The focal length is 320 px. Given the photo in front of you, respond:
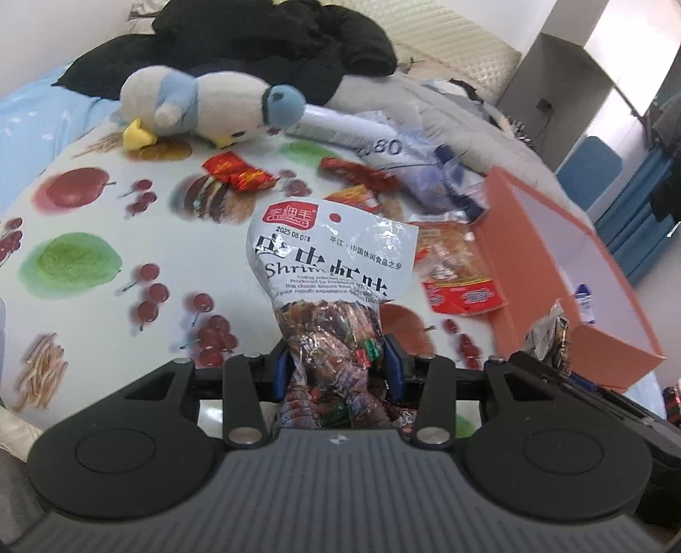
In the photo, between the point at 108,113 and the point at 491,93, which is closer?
the point at 108,113

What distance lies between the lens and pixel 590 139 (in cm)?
140.3

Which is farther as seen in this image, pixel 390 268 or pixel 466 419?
pixel 466 419

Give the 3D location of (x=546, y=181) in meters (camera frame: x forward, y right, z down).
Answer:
(0.849, 0.668, -0.279)

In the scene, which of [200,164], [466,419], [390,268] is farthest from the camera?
[200,164]

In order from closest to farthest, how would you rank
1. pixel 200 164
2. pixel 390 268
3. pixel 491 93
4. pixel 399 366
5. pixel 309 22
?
pixel 399 366, pixel 390 268, pixel 200 164, pixel 309 22, pixel 491 93

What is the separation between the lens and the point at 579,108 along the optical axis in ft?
4.799

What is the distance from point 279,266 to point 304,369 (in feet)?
0.188

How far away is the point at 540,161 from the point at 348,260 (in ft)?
4.296

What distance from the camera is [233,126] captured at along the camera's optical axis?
0.389 metres

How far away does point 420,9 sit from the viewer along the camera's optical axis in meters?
1.390

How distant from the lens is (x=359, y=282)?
17.2cm

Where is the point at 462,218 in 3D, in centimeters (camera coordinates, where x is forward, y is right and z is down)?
(47.3, 19.2, -7.8)

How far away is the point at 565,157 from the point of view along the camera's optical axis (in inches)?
63.40

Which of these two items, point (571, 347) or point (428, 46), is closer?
point (571, 347)

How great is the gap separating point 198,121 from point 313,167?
0.189 metres

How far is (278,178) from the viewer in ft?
1.386

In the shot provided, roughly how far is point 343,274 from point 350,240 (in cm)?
2.5

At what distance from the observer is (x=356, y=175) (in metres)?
0.470

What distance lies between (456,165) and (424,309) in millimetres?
271

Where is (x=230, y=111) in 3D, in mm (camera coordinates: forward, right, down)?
(369, -147, -208)

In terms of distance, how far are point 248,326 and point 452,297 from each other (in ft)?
0.815

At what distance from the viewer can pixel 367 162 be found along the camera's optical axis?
1.806 ft
